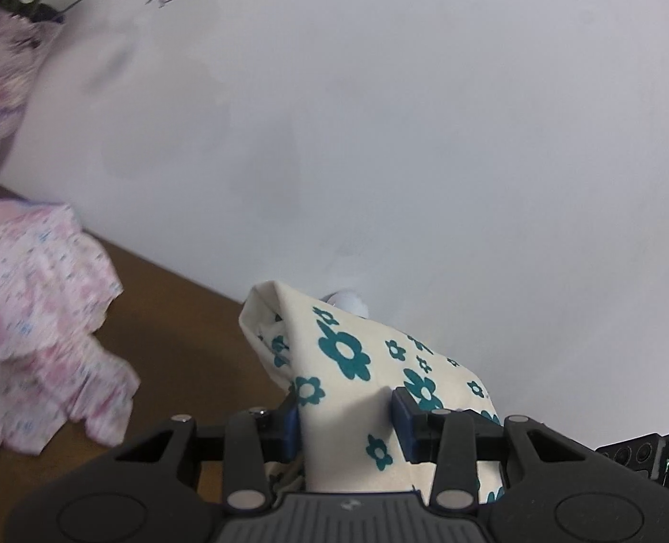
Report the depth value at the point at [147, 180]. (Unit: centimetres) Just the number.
43.6

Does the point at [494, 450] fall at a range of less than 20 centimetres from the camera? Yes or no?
yes

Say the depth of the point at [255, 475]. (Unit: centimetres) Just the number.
6.6

